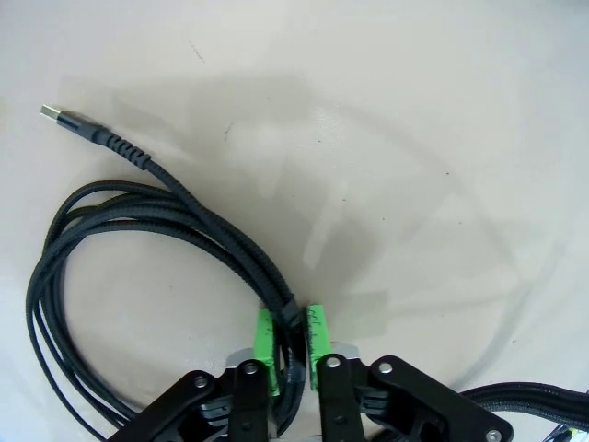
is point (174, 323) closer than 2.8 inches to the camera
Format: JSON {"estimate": false}
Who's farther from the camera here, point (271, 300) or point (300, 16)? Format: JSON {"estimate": "point (271, 300)"}
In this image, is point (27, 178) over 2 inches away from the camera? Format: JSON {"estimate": true}
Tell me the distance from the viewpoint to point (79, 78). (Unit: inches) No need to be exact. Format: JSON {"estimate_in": 4}
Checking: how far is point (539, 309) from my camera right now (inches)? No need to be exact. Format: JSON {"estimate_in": 7}
